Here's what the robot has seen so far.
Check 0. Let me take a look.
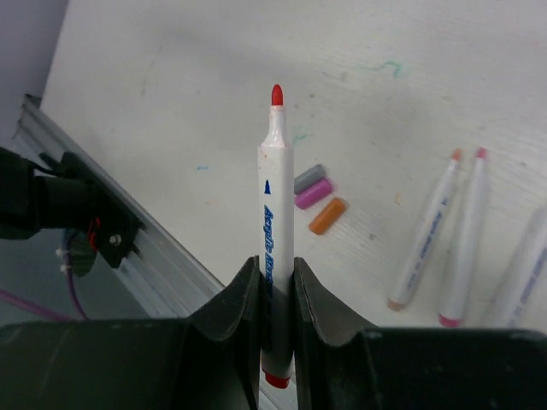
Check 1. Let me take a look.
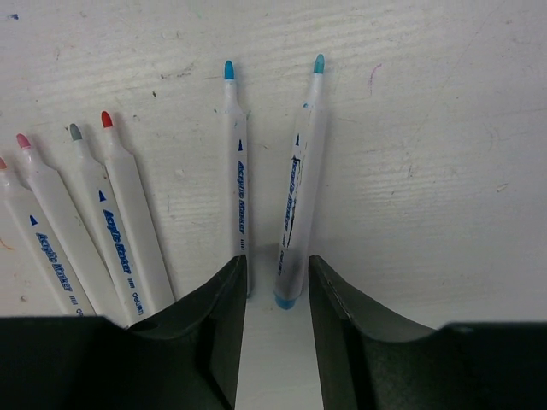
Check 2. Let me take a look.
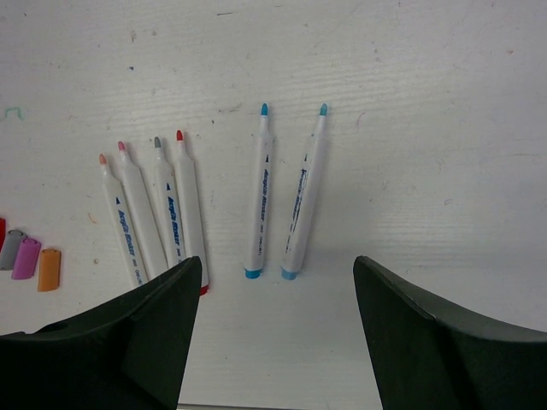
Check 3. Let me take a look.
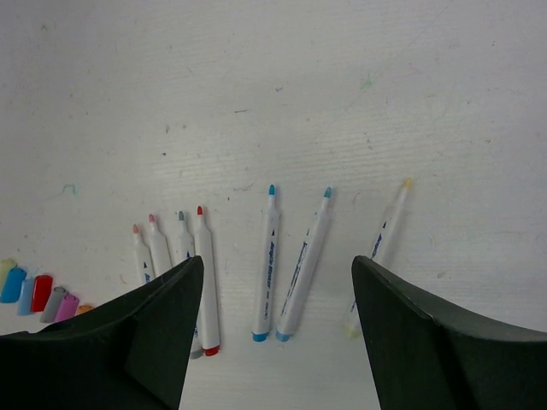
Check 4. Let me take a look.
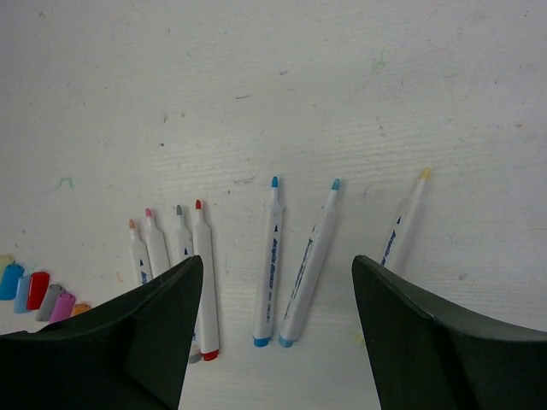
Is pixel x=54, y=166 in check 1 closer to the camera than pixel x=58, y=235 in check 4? Yes
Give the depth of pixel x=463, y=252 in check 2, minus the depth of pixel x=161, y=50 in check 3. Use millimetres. -60 mm
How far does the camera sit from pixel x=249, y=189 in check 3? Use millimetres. 251 mm
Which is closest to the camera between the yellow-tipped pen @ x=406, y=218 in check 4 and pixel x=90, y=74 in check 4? The yellow-tipped pen @ x=406, y=218 in check 4
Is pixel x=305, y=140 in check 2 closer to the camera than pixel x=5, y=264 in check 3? Yes
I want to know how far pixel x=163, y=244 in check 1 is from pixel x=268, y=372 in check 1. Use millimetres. 90 mm
